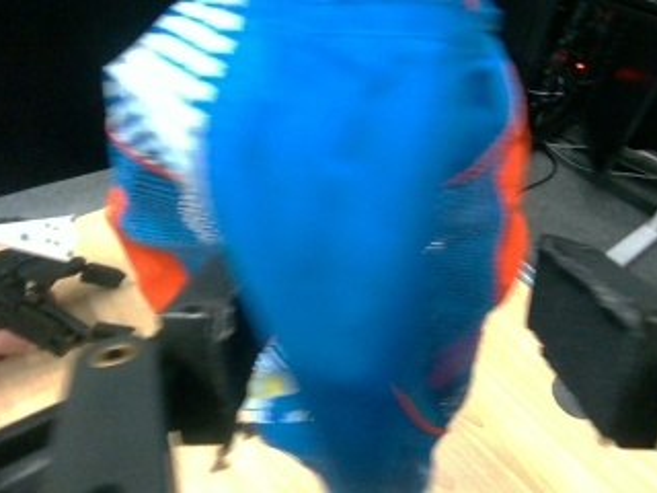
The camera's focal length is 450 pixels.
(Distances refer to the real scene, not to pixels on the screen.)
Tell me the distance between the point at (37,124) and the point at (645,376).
My estimate is 162 cm.
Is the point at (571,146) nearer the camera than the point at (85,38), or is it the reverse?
I'd say the point at (85,38).
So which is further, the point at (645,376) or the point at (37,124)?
The farther one is the point at (37,124).
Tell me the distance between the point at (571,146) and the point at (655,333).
My estimate is 214 cm.
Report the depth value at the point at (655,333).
I'd estimate 6 cm.
